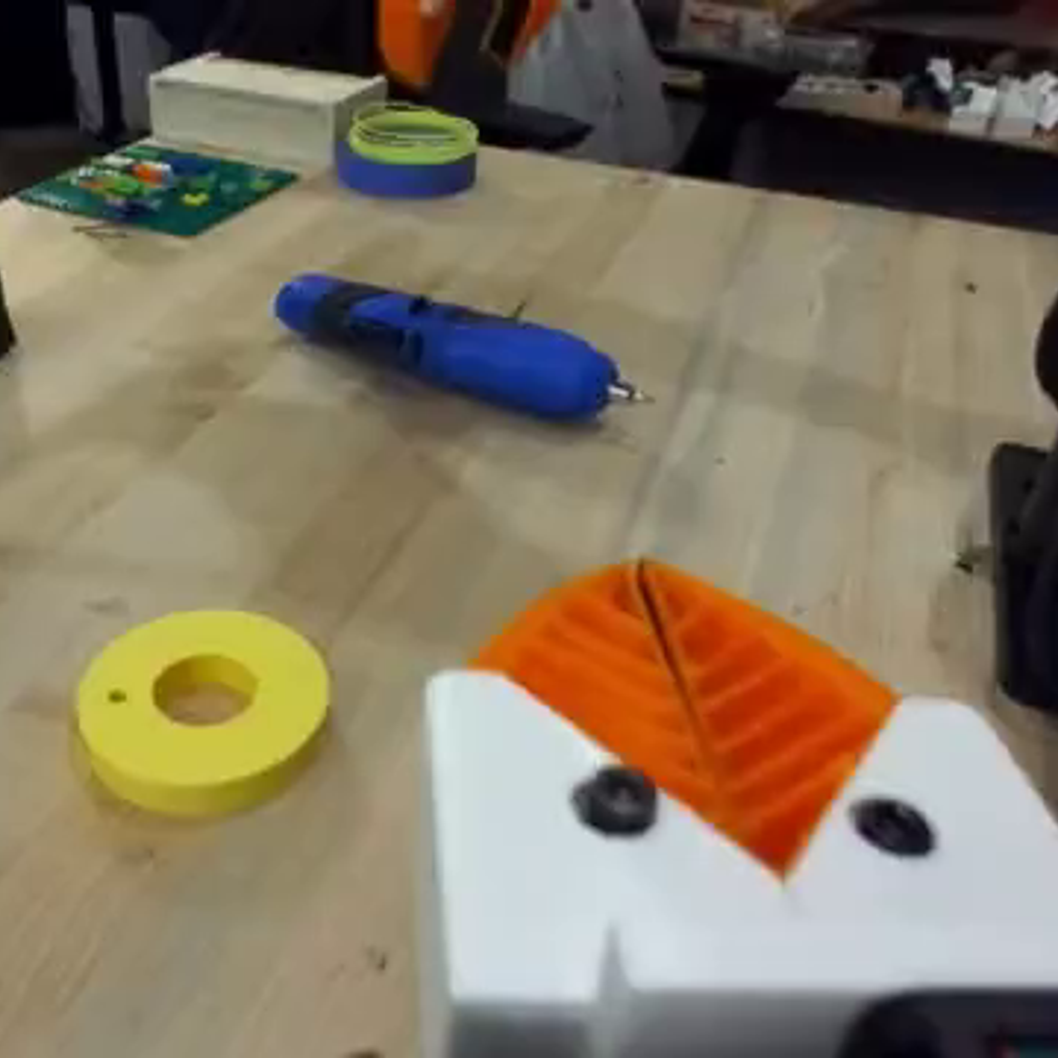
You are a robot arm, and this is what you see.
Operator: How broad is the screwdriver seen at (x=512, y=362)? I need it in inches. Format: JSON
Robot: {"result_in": 1.7}
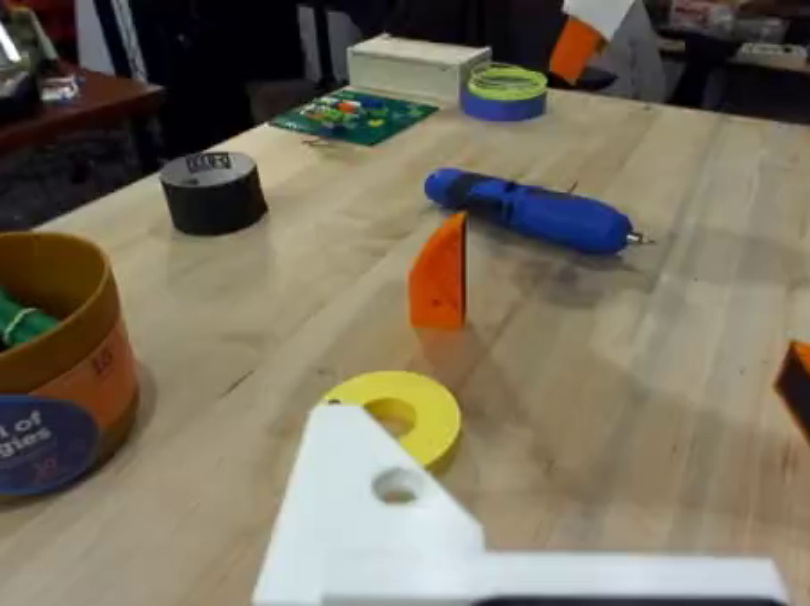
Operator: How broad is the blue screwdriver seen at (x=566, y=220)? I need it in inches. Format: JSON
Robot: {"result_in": 1.7}
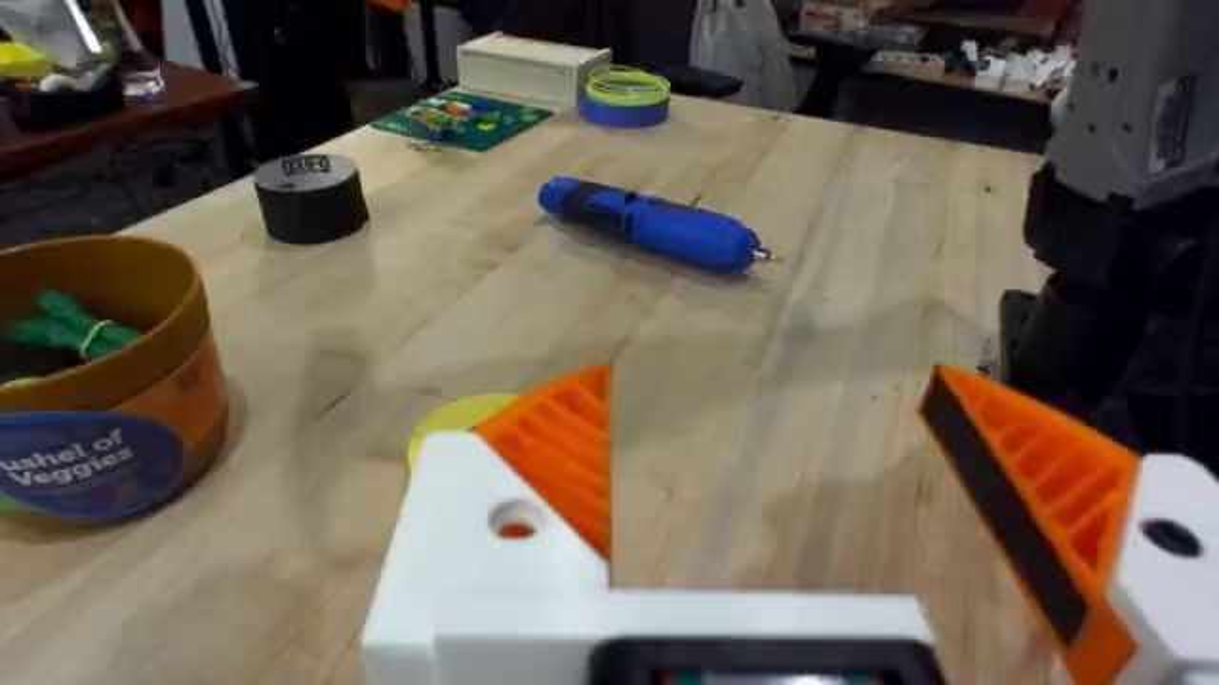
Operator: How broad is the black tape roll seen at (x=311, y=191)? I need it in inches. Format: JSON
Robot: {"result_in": 3.3}
